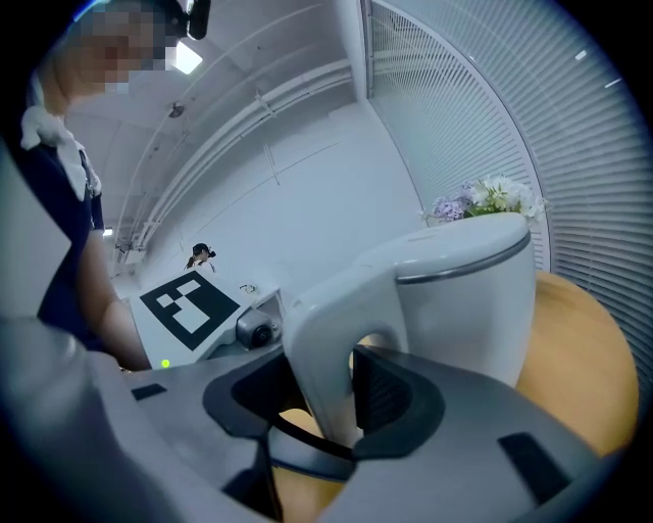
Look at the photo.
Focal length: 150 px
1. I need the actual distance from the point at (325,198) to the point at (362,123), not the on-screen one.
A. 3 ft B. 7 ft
A.
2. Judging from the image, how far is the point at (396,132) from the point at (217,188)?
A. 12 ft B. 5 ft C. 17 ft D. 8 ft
D.
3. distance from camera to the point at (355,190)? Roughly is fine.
5 ft
